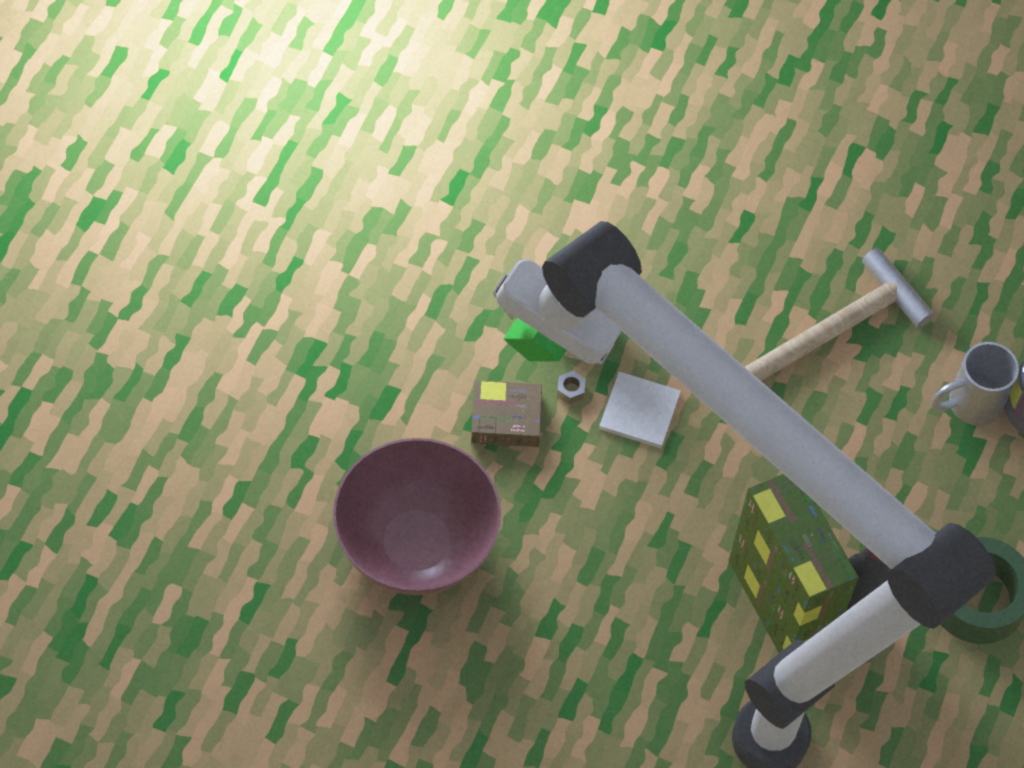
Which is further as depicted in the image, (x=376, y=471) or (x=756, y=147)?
(x=756, y=147)

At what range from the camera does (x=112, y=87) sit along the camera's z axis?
3.330 metres

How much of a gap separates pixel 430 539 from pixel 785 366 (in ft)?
1.588

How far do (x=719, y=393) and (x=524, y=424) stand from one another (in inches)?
26.99

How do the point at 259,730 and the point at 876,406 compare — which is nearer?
the point at 259,730

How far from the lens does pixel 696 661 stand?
117.93 inches

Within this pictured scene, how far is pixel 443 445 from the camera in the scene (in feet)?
9.930

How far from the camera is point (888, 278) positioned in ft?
10.545

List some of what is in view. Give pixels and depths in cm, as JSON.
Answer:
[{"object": "bowl", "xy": [417, 515], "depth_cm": 306.3}, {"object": "box", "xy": [506, 413], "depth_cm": 310.2}]

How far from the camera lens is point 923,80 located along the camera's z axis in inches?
133.19

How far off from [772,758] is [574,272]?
2.302ft

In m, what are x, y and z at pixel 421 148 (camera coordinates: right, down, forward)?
(-0.114, -0.296, 3.305)

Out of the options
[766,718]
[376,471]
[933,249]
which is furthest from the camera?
[933,249]

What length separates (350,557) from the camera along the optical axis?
2.954 meters

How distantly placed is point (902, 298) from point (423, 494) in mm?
638

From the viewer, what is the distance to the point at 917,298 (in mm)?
3201

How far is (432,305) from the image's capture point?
10.499 feet

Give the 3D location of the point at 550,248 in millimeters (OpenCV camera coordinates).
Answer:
(47, -167, 3244)
